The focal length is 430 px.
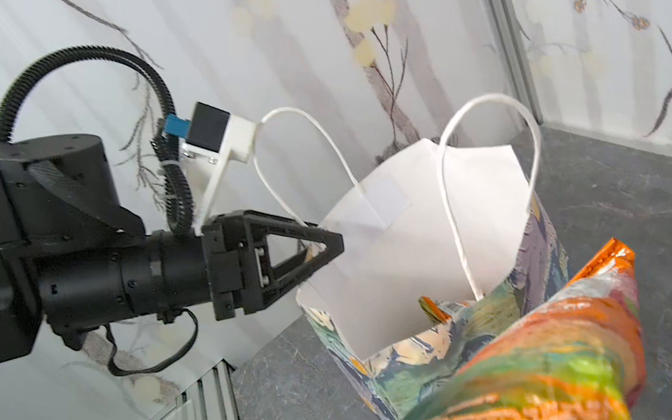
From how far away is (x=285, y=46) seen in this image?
662 millimetres

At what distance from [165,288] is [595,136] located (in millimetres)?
692

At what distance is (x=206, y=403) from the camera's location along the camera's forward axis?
712 mm

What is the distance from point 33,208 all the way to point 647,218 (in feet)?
2.05

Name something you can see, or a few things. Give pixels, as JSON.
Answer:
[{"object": "orange snack packet", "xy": [539, 386]}]

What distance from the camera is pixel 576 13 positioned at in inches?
24.47

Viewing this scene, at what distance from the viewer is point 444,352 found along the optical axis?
23.2 centimetres

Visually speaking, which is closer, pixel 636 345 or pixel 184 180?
pixel 636 345

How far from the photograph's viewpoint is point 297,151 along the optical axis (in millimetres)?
717

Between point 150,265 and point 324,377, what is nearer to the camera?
point 150,265

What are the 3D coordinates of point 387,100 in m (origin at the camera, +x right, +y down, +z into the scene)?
(0.095, -0.177, 0.740)

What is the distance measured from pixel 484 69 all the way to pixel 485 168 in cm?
52.0

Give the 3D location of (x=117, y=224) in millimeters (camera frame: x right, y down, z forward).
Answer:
(-142, 9, 316)

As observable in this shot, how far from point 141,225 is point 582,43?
66.9 centimetres

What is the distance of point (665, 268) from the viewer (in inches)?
17.42

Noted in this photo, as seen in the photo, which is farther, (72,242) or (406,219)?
(406,219)

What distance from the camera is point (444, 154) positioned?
0.37 metres

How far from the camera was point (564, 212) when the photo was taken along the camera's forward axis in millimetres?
588
